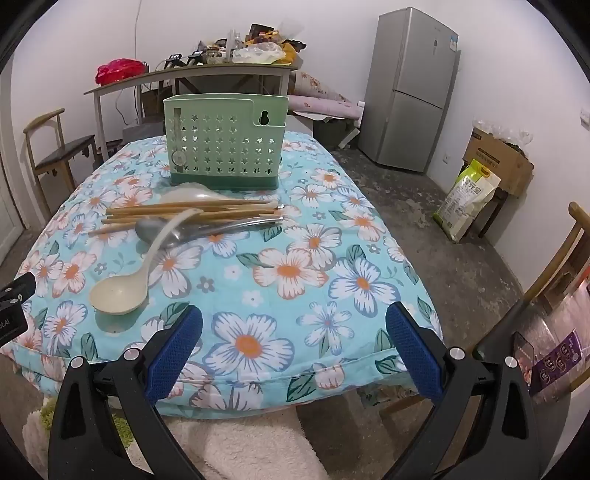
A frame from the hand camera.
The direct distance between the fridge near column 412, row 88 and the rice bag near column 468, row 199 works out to 44 inches.
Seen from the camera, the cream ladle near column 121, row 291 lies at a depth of 6 inches.
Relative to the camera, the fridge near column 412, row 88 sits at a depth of 55 inches.
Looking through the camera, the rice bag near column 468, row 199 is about 41 inches away.
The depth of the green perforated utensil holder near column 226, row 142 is 11 inches.
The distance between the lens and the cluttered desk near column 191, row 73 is 31 inches.
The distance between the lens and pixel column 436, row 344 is 3 inches.
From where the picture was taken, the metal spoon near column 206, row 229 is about 10 inches away.
